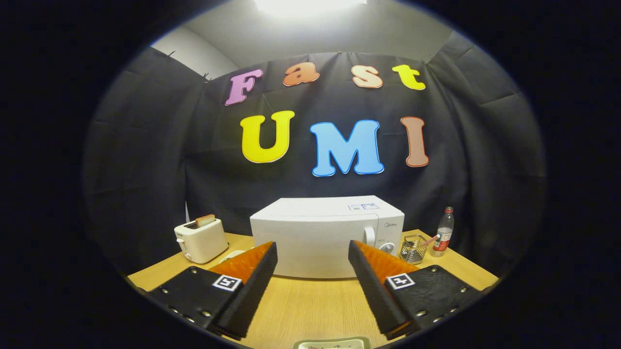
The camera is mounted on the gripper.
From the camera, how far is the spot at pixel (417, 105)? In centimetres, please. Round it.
66 cm.
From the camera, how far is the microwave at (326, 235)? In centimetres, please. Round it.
35 cm.
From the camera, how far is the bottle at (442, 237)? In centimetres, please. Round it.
37 cm.
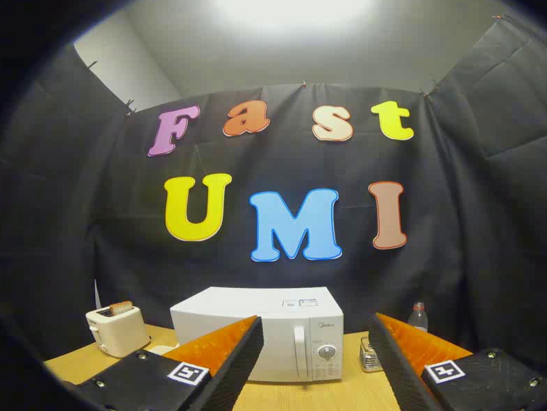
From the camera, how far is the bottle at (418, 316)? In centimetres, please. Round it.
41 cm.
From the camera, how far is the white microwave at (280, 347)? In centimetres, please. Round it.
39 cm.
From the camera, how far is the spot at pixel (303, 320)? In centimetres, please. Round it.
39 cm.
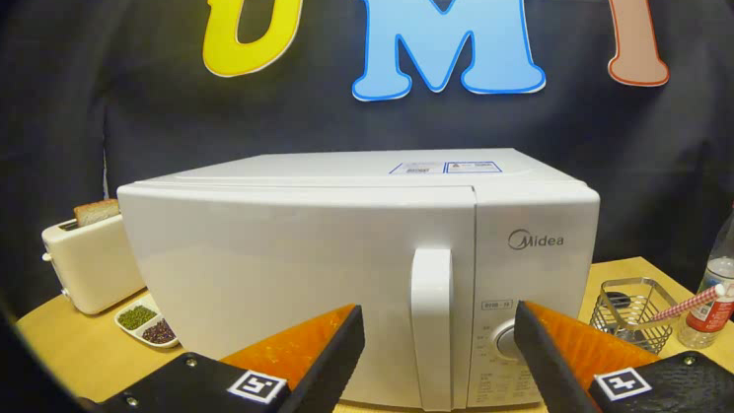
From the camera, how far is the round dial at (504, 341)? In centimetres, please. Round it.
16 cm.
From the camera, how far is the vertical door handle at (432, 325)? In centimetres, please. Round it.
16 cm.
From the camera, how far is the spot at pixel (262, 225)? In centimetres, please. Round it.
18 cm.
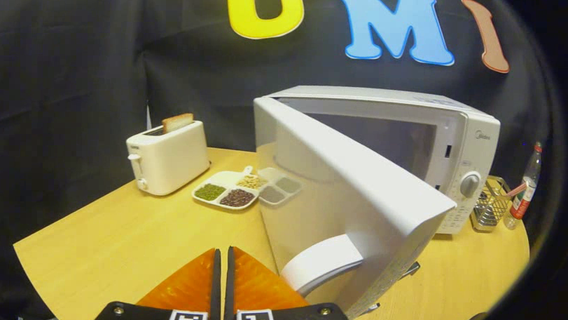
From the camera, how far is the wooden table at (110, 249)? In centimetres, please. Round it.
31 cm.
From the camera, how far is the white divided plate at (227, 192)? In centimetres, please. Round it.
51 cm.
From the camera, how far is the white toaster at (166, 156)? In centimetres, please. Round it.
48 cm.
